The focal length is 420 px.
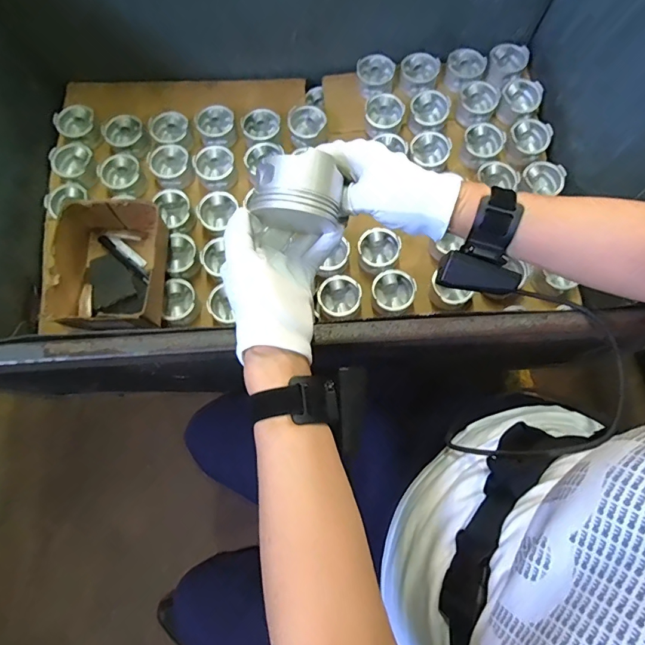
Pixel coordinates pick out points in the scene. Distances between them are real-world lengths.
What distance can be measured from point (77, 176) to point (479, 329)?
81.8cm

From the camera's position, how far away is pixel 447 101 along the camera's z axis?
0.853 meters

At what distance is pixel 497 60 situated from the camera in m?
0.880

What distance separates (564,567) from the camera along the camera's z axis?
19.9 cm

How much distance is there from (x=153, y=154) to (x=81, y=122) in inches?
7.30

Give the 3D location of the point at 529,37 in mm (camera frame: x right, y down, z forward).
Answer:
(425, -585, 872)

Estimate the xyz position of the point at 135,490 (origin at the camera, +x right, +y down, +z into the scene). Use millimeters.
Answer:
(-428, 383, 970)

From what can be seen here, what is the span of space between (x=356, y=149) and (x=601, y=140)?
2.055 ft

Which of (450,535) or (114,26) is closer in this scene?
(450,535)

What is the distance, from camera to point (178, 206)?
84.7 cm

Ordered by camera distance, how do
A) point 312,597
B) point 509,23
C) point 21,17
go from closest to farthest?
point 312,597 → point 21,17 → point 509,23

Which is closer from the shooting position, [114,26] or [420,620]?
[420,620]

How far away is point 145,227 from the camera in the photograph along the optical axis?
792mm

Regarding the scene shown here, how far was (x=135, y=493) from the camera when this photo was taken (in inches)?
38.09

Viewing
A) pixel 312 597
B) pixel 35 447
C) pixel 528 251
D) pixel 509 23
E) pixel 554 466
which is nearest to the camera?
pixel 312 597

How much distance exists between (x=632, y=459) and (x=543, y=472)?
129mm

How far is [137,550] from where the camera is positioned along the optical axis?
0.968 metres

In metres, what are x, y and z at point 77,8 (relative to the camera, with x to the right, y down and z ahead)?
(-0.440, -0.566, 0.764)

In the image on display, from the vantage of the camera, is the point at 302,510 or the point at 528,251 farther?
the point at 528,251

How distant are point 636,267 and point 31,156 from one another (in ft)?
3.298

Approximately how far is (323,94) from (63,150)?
0.538 metres

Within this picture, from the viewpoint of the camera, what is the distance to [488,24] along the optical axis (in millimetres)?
854

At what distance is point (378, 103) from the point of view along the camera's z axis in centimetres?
86.5
